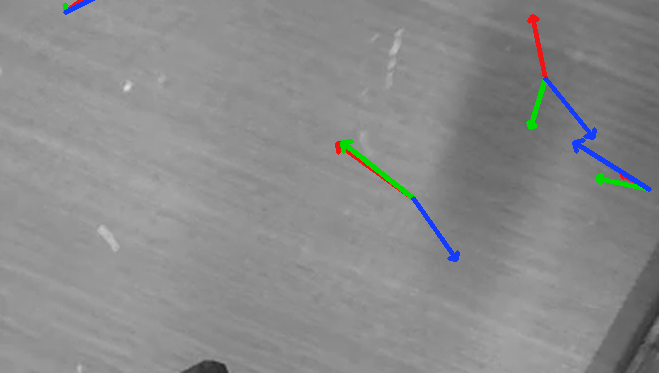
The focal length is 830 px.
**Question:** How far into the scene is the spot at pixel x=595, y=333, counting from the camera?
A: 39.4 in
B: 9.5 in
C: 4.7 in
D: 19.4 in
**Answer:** B: 9.5 in

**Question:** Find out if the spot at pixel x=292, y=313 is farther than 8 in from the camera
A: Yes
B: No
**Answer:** A: Yes

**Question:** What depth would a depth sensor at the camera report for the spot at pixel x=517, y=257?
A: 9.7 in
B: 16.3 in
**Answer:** A: 9.7 in

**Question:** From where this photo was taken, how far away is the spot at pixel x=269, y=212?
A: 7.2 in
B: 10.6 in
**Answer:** B: 10.6 in

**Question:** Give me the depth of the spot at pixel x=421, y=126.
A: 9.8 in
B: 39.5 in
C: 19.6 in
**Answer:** A: 9.8 in

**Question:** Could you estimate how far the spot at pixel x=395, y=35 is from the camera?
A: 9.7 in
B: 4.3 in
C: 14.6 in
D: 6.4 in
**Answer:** A: 9.7 in

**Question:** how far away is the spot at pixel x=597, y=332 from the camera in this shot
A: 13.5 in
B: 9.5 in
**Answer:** B: 9.5 in

